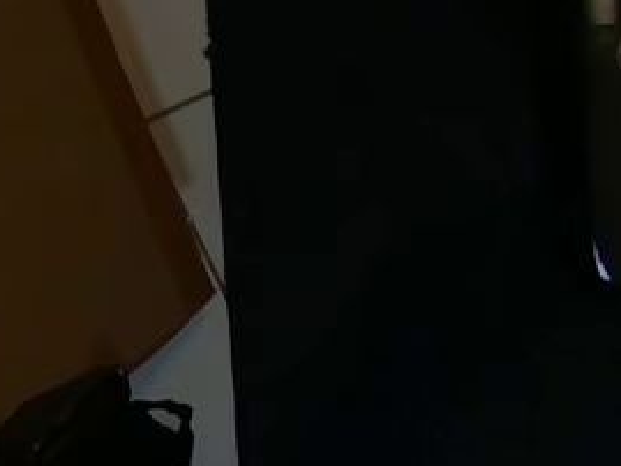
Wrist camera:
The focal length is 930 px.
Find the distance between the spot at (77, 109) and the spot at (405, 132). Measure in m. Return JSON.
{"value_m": 0.228}
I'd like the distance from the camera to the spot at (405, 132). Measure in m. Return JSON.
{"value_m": 0.653}
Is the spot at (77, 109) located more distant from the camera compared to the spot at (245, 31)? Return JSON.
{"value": false}
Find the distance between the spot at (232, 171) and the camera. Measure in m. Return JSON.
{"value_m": 0.679}
